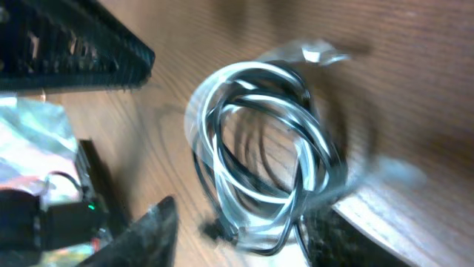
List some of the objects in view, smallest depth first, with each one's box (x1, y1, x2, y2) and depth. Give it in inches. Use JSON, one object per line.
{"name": "coiled black white cable", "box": [185, 61, 347, 256], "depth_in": 7.3}
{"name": "clear plastic bag", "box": [0, 96, 79, 202], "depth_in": 31.4}

